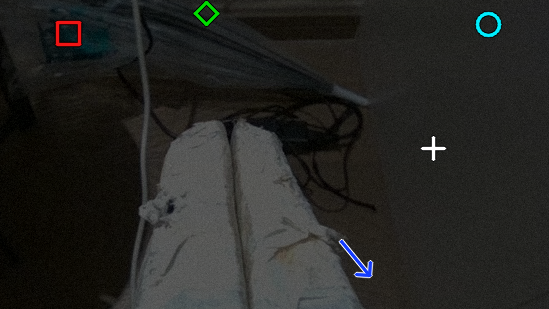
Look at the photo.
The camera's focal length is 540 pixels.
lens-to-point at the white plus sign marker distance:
67 cm
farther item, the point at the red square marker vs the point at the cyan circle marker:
the point at the red square marker
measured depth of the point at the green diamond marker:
83 cm
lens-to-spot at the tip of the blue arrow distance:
78 cm
